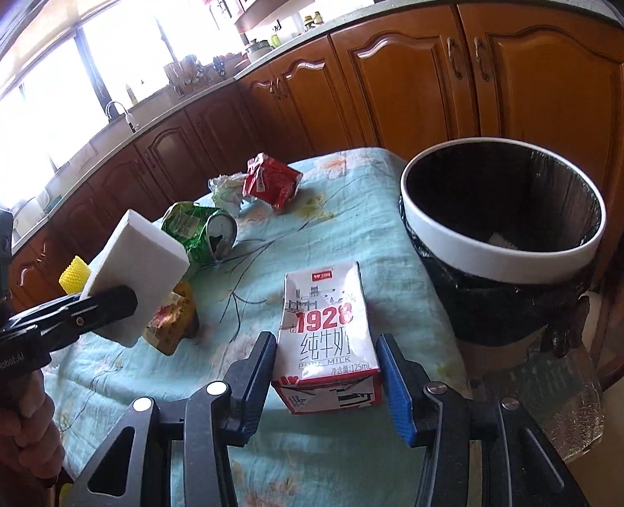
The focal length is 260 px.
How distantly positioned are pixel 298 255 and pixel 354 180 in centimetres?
12.3

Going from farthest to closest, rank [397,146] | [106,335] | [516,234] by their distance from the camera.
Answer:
1. [397,146]
2. [516,234]
3. [106,335]

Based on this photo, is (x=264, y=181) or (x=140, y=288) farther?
(x=264, y=181)

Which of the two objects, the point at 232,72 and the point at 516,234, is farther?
the point at 232,72

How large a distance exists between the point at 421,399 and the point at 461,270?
0.118 m

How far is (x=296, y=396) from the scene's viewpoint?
4.14 inches

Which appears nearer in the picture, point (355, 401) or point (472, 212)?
point (355, 401)

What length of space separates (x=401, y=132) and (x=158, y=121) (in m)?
1.285

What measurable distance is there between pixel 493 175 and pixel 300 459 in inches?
13.23

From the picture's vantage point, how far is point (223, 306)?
22.0 centimetres

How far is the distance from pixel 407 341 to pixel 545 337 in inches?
5.15

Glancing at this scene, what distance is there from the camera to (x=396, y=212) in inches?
8.88

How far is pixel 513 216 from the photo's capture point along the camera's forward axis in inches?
10.27

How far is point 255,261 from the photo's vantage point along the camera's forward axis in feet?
0.820

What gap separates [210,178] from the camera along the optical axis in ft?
4.873

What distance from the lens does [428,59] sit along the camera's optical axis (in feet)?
1.599

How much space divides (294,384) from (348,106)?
964 millimetres

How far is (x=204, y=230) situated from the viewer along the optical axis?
0.820 ft

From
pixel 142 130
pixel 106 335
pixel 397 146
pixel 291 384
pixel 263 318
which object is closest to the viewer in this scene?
pixel 291 384

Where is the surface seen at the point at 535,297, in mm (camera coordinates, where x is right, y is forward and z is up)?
(144, 123, -26)

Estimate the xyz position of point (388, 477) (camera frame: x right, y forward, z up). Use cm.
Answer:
(3.4, 8.4, -10.1)

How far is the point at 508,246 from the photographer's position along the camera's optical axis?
271mm

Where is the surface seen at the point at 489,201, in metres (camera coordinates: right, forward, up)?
(0.220, 0.270, 0.069)
